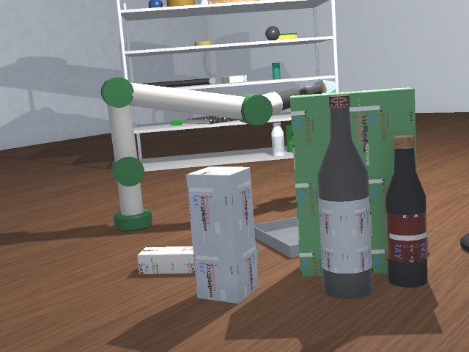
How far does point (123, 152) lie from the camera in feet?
4.483

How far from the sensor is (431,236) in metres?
1.162

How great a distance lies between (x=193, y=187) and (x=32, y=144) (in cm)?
306.8

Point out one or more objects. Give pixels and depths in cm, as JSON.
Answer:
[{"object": "bottle", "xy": [344, 210], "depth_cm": 86.0}]

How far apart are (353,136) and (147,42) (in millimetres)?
3672

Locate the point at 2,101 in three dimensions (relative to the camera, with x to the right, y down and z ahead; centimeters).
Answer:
(-139.3, -44.7, 354.0)

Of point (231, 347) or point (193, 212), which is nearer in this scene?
point (231, 347)

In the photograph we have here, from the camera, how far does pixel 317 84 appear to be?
1.442 m

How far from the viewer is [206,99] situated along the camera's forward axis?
1341 mm

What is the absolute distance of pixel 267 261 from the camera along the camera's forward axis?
108.7 cm

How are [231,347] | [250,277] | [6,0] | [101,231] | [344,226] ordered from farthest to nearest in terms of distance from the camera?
[6,0], [101,231], [250,277], [344,226], [231,347]

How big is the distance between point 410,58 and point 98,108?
2123 millimetres

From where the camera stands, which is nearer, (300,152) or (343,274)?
(343,274)

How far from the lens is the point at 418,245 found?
2.949 ft

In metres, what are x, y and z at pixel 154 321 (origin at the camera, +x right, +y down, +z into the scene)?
(-0.117, 0.211, 0.856)

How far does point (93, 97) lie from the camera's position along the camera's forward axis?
13.268 ft

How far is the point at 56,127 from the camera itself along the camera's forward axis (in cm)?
383.5

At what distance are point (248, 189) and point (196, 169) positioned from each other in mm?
1334
